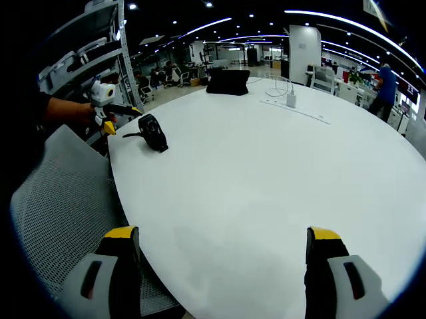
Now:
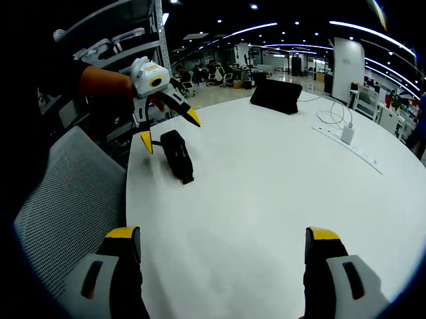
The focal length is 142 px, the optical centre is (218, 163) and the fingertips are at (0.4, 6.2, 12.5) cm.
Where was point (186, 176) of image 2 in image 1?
[162, 146]
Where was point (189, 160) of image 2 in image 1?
[163, 135]
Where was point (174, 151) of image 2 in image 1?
[151, 126]
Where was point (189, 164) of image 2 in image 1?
[163, 137]
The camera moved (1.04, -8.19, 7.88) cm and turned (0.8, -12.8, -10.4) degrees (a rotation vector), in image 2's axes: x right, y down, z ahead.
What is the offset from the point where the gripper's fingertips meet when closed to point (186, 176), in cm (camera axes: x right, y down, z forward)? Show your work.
In image 1: (162, 146)
Lens distortion: too large to triangulate
Depth ≈ 27.9 cm
Right of the camera ≈ -6.5 cm
Down from the camera ≈ 2.7 cm
Offset = (right, down, depth) - fingertips = (-6.5, 2.7, 27.9) - (0.4, 6.2, 12.5) = (-6.9, -3.5, 15.4) cm
Would closing now pinch that exact spot? no
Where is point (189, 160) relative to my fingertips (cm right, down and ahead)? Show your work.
In image 1: (163, 135)
Lens distortion: too large to triangulate
Depth ≈ 28.1 cm
Right of the camera ≈ -5.9 cm
Down from the camera ≈ -0.6 cm
Offset = (right, down, depth) - fingertips = (-5.9, -0.6, 28.1) - (0.4, 6.2, 12.5) = (-6.3, -6.8, 15.6) cm
Would closing now pinch that exact spot? no
